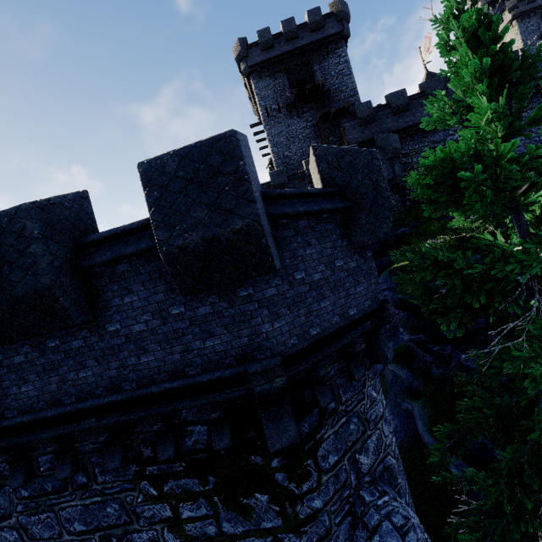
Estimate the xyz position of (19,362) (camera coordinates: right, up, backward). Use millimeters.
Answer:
(-4173, -1527, -4504)

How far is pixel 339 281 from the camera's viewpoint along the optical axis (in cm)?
511

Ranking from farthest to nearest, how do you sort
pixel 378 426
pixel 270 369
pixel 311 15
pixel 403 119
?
1. pixel 311 15
2. pixel 403 119
3. pixel 378 426
4. pixel 270 369

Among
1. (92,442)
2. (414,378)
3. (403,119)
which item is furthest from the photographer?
(403,119)

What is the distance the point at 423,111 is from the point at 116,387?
29.8 metres

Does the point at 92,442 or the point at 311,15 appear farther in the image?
the point at 311,15

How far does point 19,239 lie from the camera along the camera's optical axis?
367 cm

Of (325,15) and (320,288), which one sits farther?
(325,15)

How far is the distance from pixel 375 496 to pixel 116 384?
17.0 feet

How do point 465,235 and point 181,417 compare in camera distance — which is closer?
point 181,417

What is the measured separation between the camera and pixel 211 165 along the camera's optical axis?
3.30m

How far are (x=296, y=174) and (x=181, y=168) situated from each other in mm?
20878

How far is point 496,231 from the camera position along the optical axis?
6.23 m

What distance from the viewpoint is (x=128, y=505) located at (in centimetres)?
485

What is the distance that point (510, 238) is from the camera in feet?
19.6

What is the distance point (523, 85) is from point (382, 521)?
26.1 feet

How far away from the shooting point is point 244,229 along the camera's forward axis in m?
3.29

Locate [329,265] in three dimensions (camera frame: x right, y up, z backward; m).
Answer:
(1.07, 0.10, -5.02)

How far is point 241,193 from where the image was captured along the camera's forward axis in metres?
3.26

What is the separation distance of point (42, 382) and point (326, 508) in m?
5.25

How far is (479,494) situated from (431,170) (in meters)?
11.8

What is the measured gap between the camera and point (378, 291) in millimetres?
5824

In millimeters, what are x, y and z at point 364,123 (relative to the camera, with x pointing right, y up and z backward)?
(8368, 13215, -24234)
